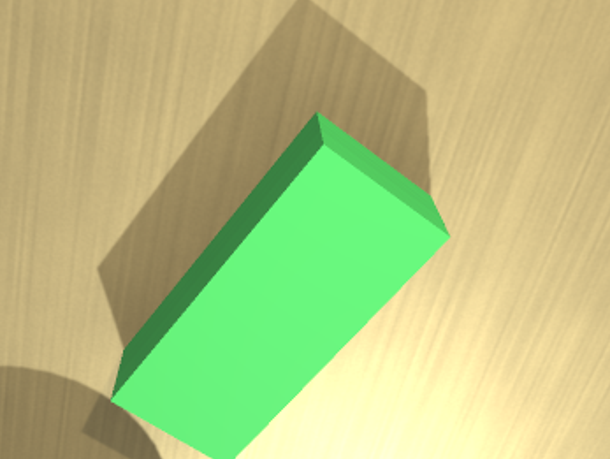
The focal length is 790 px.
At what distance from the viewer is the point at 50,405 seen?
0.586 feet

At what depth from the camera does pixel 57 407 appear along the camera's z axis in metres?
0.179

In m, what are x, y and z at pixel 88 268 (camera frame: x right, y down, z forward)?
(-0.046, 0.008, 0.164)

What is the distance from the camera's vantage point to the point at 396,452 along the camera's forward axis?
0.190m

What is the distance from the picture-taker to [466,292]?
0.171m

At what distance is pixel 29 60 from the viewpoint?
0.144 meters

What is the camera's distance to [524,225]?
0.165 metres

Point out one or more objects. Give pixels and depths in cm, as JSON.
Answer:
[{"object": "block", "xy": [278, 292], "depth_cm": 14.7}]

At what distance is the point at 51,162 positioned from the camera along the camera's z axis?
153 mm

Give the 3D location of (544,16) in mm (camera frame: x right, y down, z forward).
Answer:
(42, -38, 146)

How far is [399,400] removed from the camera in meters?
0.183
